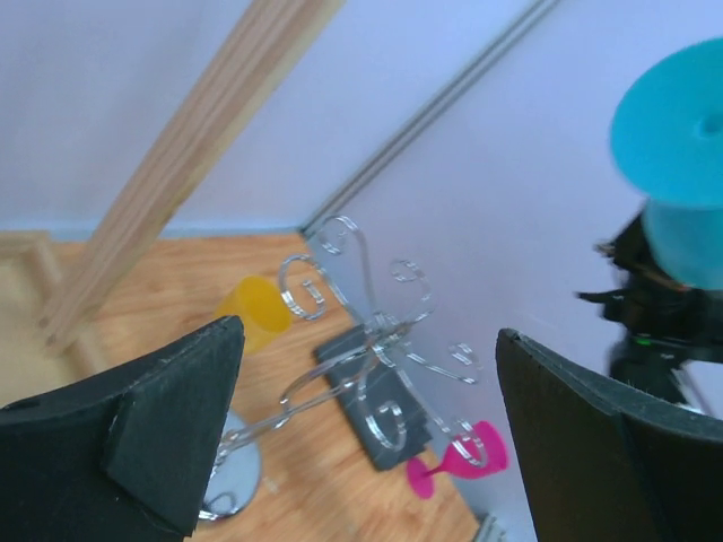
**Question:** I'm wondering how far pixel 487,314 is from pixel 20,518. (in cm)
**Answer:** That's roughly 84 centimetres.

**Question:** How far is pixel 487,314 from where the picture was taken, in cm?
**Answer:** Roughly 85 centimetres from the viewpoint.

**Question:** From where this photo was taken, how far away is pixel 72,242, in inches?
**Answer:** 23 inches or so.

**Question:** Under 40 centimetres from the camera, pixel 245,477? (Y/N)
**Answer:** N.

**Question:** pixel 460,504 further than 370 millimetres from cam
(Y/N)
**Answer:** Y.

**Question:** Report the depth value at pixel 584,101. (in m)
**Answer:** That's 0.73 metres.

